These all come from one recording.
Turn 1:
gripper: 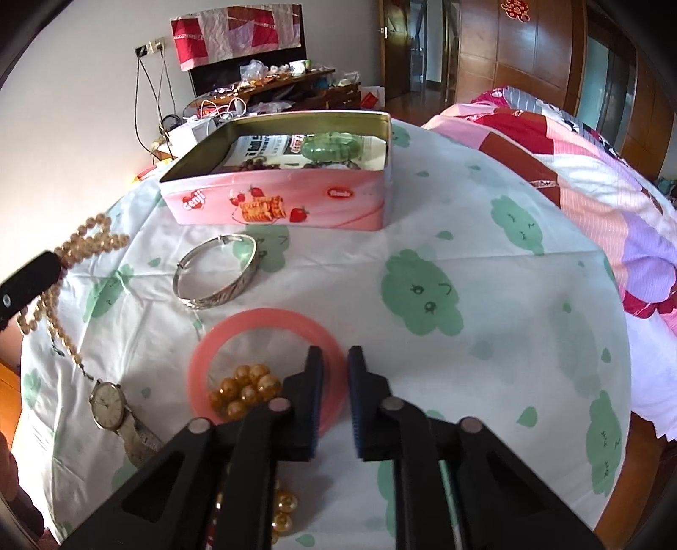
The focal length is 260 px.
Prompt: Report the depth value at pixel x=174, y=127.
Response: approx. 100.9cm

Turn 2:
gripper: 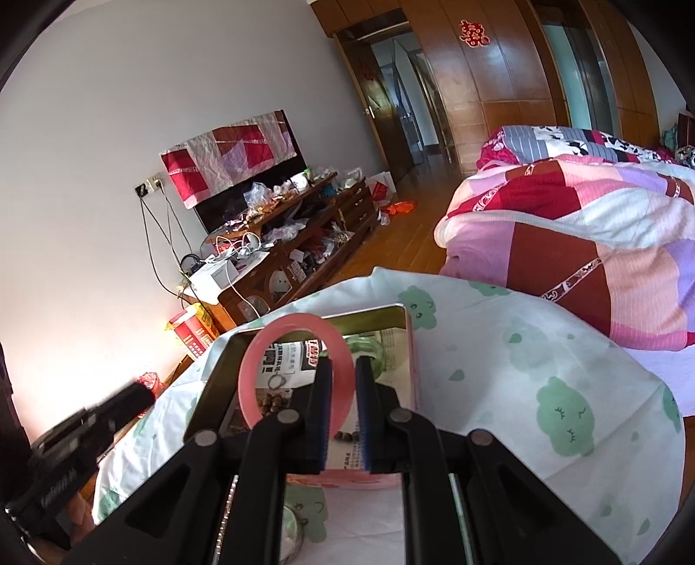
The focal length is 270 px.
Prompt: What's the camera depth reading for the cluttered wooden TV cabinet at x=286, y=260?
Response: approx. 138.2cm

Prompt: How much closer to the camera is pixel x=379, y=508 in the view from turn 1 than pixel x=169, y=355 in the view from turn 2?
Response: 119.6cm

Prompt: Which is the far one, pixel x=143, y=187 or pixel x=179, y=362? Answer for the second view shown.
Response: pixel x=179, y=362

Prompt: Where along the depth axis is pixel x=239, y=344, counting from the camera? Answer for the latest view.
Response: approx. 29.4cm

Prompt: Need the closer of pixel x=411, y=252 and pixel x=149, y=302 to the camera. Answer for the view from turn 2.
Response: pixel x=149, y=302

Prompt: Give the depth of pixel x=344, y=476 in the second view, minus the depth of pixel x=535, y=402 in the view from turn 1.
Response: 4.2cm

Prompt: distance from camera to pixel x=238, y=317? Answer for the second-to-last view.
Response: approx. 13.7cm

